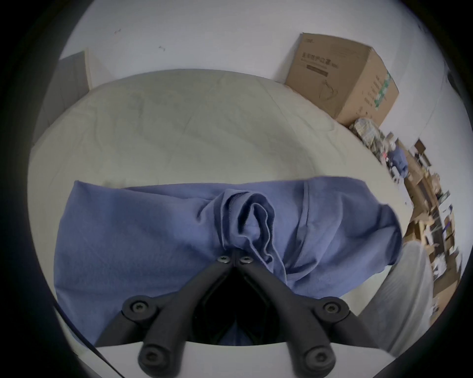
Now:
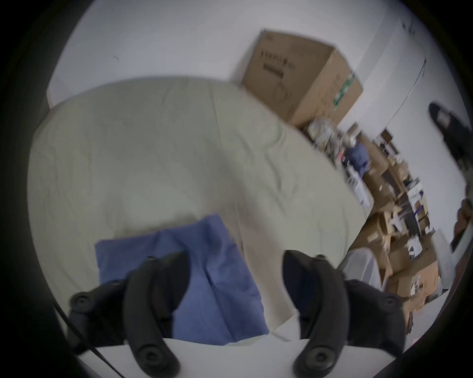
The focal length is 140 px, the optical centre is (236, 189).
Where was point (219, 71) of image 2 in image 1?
[264, 71]
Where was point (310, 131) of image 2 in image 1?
[357, 128]
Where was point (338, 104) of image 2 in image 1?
[379, 106]
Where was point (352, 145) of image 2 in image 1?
[393, 148]
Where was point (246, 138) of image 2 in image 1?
[306, 120]
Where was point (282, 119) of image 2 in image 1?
[330, 116]
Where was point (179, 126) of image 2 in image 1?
[243, 98]
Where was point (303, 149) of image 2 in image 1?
[353, 142]
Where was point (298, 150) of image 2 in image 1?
[351, 142]
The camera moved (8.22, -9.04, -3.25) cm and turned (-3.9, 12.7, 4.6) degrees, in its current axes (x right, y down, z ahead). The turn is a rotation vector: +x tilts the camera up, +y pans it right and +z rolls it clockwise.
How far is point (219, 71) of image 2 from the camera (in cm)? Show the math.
Match in image 1: (264, 71)
Lens distortion: too large to triangulate
Estimated depth ≈ 77.5 cm
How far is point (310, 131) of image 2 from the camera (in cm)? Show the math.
Match in image 1: (357, 128)
Lens distortion: too large to triangulate
Estimated depth ≈ 61.7 cm
